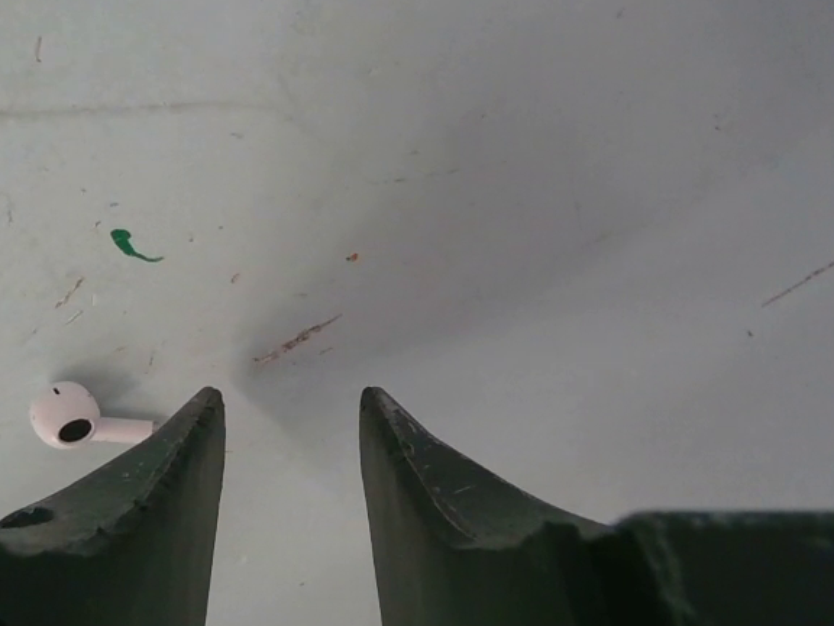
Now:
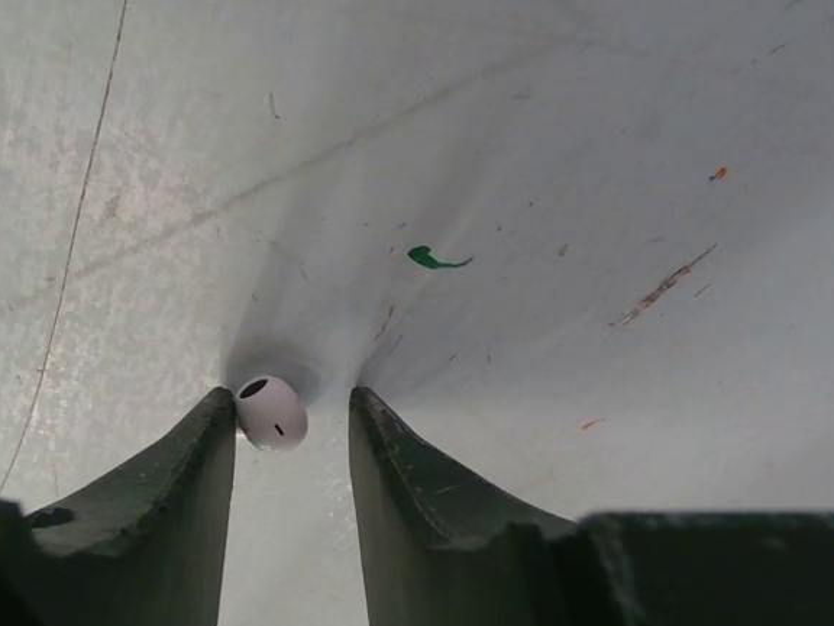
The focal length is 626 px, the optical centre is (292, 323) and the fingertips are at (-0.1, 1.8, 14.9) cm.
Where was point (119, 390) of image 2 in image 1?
out of view
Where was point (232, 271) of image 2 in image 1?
out of view
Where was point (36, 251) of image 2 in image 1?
out of view
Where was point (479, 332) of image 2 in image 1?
[150, 331]
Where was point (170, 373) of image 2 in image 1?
out of view
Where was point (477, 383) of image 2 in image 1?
[135, 382]
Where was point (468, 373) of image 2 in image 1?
[130, 368]
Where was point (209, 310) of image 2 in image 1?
out of view
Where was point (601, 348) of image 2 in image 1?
[243, 380]
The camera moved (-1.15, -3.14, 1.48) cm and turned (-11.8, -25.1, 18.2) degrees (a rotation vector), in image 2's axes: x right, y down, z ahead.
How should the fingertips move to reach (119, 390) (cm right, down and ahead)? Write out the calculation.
Same point in image 1: out of view, so can't triangulate
Depth by eye: about 15.4 cm
Right of the camera = (x - centre x) * depth / focal length = (119 - 292) * 15.4 / 626 = -4.3 cm
Down from the camera = (y - centre y) * depth / focal length = (390 - 323) * 15.4 / 626 = 1.6 cm
From the fingertips = (right, down, depth) - fingertips = (-4.3, 1.6, 15.4) - (-0.1, 1.8, 14.9) = (-4.2, -0.2, 0.5) cm
Between the fingers? maybe
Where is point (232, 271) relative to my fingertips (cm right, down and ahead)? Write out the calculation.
Same point in image 1: out of view, so can't triangulate
Depth by eye: about 13.0 cm
Right of the camera = (x - centre x) * depth / focal length = (232 - 292) * 13.0 / 626 = -1.2 cm
Down from the camera = (y - centre y) * depth / focal length = (271 - 323) * 13.0 / 626 = -1.1 cm
From the fingertips = (right, down, depth) - fingertips = (-1.2, -1.1, 13.0) - (-0.1, 1.8, 14.9) = (-1.1, -2.9, -1.9) cm
Between the fingers? no
